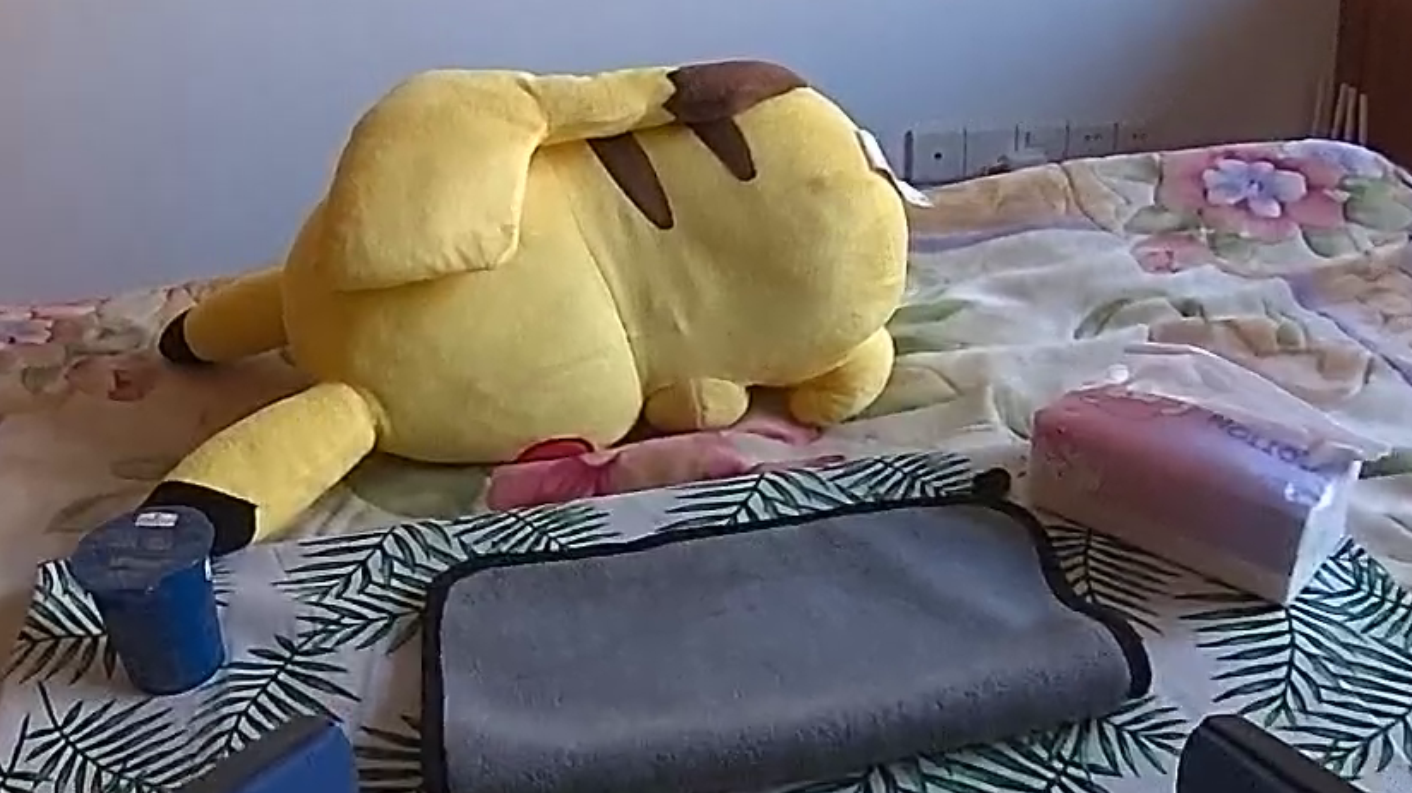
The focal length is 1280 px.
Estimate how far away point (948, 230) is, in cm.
105.2
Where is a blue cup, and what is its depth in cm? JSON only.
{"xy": [148, 600], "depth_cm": 50.0}
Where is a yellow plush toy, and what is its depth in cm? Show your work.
Pixel: (576, 292)
Opposite edges: (470, 70), (550, 452)
Apparent size = √((550 − 470)² + (452 − 70)²) = 390 px
Actual size ≈ 23.2 cm
Depth = focal length × actual size / apparent size = 1280 × 23.2 / 390 = 76.1 cm
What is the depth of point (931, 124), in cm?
184.5
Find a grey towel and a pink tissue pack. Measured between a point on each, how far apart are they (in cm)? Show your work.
Grey towel: pixel (765, 643), depth ≈ 55.2 cm
Pink tissue pack: pixel (1193, 480), depth ≈ 59.1 cm
Offset across the image ≈ 21.6 cm
Depth offset = 59.1 − 55.2 = 3.9 cm
Straight-line distance = √(offset across the image² + depth offset²) = √(21.6² + 3.9²) = 21.9 cm
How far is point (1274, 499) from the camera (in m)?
0.566
